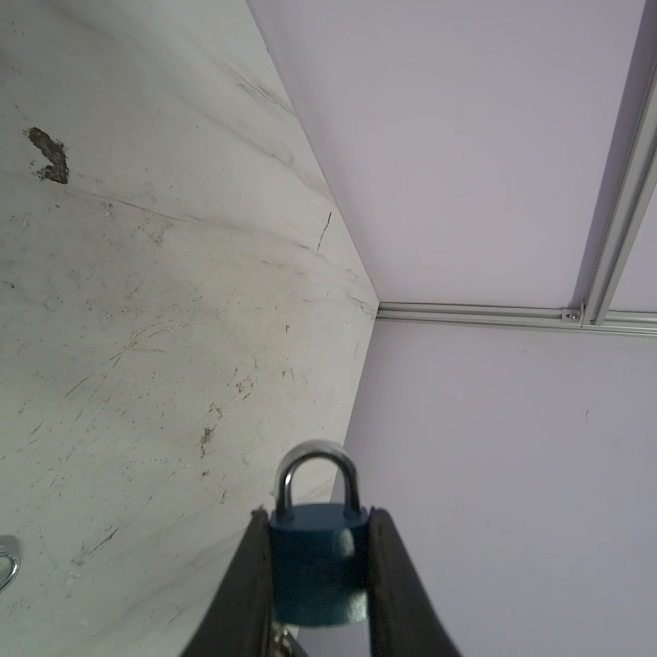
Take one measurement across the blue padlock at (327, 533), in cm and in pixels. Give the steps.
Actual size ≈ 2.2 cm
Edges: (269, 533), (368, 533)
Apparent size = 368 − 269 = 99 px
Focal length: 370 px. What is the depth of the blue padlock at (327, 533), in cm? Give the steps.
Distance from the camera = focal length × actual size ÷ apparent size = 370 × 2.2 ÷ 99 = 8.2 cm
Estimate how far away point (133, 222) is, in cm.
29.0
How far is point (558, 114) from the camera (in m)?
0.412
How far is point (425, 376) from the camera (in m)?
0.749
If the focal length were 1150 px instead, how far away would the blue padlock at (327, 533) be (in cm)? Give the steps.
Distance from the camera = focal length × actual size ÷ apparent size = 1150 × 2.2 ÷ 99 = 25.6 cm
